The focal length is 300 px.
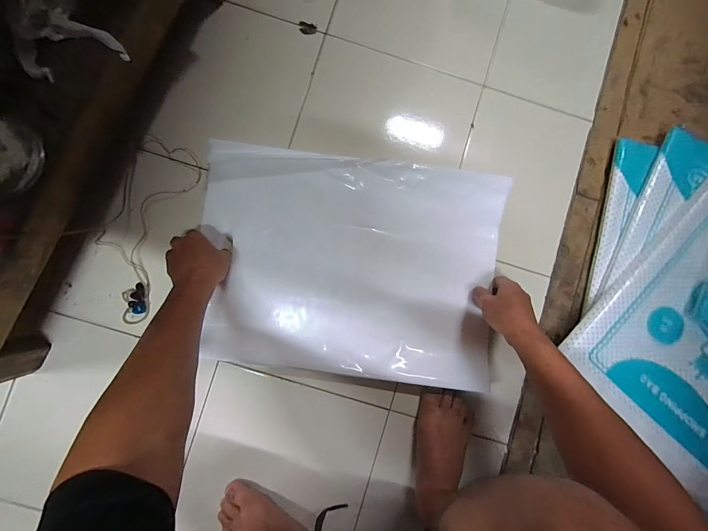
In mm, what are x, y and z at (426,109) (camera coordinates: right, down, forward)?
(130, -277, 542)

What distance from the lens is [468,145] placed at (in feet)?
1.771

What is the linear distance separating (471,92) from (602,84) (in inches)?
9.42

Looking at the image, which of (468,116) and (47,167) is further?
(468,116)

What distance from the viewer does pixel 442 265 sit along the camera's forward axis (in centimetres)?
50.3

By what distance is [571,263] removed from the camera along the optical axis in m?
0.524

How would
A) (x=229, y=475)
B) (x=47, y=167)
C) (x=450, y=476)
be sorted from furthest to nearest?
(x=229, y=475), (x=450, y=476), (x=47, y=167)

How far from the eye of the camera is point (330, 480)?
1.682 ft

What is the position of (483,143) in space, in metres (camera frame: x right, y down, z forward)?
(0.231, -0.220, 0.545)

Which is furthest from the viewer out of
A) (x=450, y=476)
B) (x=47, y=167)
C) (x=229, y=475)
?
(x=229, y=475)

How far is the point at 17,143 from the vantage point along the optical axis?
34.6 cm

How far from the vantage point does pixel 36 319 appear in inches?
17.69

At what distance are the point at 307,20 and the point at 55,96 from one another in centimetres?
39.8

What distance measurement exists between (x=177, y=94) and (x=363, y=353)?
1.722 ft

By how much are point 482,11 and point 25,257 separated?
804 mm

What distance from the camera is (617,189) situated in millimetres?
507

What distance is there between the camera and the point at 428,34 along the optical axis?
1.807 ft

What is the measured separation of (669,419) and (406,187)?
53.5 centimetres

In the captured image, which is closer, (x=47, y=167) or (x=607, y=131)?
(x=47, y=167)

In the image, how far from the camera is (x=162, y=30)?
1.448 ft

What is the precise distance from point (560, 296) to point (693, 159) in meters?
0.308

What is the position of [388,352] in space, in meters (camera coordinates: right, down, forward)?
(0.057, 0.141, 0.493)
